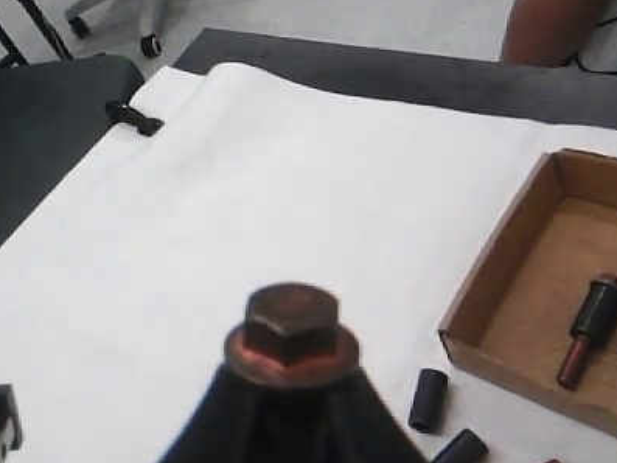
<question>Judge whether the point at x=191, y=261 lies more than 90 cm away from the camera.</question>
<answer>nope</answer>
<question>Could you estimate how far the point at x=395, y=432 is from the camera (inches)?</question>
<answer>Roughly 3.7 in.</answer>
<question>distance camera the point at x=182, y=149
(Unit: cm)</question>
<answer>The depth is 67.9 cm.</answer>
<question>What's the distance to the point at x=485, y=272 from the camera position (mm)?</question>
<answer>Around 463 mm.</answer>
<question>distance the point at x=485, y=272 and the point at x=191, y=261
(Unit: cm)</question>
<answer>Straight line: 23.8 cm.</answer>
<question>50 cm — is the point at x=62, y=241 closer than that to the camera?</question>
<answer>nope</answer>
